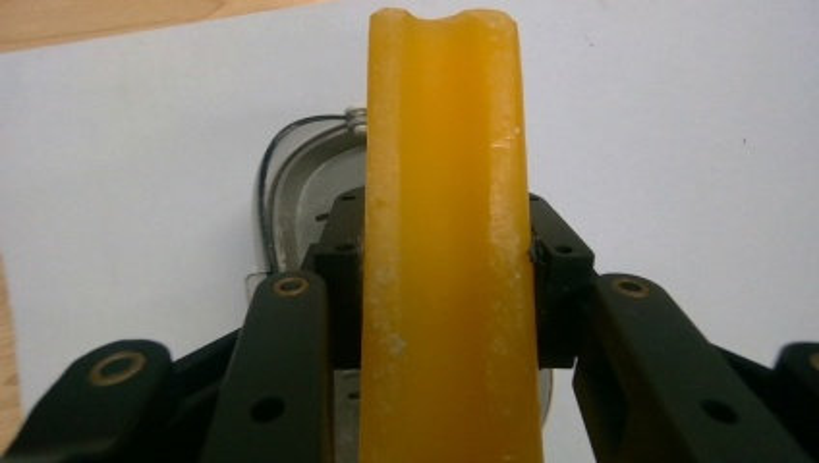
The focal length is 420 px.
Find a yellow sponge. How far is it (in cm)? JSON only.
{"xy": [445, 193], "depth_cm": 8.3}
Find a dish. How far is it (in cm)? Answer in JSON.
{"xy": [304, 193], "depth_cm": 15.8}
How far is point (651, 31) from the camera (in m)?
0.24
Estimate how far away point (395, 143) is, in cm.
8.5
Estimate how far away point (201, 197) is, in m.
0.17
